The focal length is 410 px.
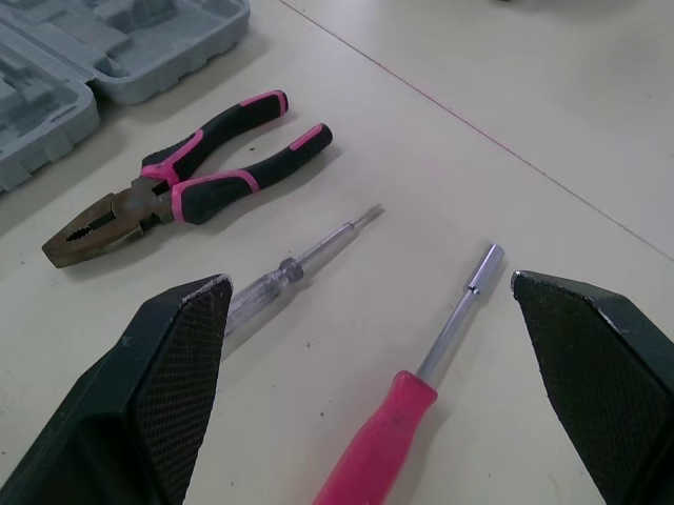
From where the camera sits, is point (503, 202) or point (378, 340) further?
point (503, 202)

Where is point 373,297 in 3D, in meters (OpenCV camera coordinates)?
(0.017, 0.021, 0.196)

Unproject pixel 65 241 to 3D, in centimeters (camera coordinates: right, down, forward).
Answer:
(-12.2, -0.5, 18.3)

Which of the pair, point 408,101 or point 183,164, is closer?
point 183,164

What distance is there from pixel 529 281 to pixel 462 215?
141mm

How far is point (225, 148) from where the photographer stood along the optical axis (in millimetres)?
234

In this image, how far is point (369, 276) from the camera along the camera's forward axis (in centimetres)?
20.2

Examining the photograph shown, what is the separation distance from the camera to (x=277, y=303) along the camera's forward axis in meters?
0.189

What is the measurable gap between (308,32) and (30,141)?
200 millimetres

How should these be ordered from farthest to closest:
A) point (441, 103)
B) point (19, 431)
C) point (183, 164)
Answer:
point (441, 103)
point (183, 164)
point (19, 431)

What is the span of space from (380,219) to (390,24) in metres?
0.194

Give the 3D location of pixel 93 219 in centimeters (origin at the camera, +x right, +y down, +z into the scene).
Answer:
(-11.3, -1.6, 18.9)

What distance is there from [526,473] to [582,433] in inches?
4.10

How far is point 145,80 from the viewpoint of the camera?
240mm

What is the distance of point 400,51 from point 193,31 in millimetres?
150

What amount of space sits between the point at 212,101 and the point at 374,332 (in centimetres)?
17.4

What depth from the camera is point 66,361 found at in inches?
6.56

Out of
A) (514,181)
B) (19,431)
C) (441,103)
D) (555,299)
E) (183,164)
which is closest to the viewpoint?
(555,299)

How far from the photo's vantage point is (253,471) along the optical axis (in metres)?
0.153

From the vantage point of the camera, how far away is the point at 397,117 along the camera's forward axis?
26.6 cm

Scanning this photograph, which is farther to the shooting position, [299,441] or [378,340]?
[378,340]

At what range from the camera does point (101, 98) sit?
0.244m

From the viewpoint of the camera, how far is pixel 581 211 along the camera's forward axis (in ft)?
0.795
